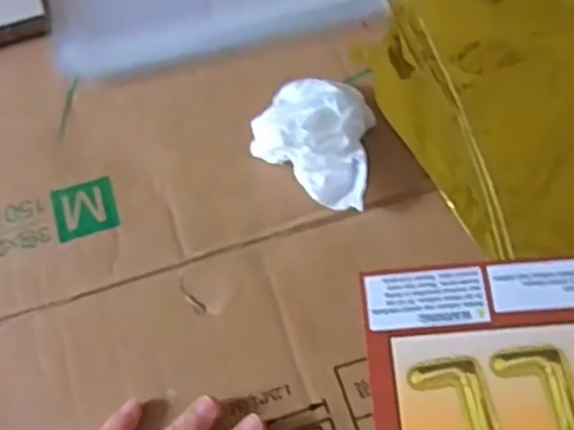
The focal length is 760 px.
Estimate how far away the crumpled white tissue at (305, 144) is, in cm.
40.2
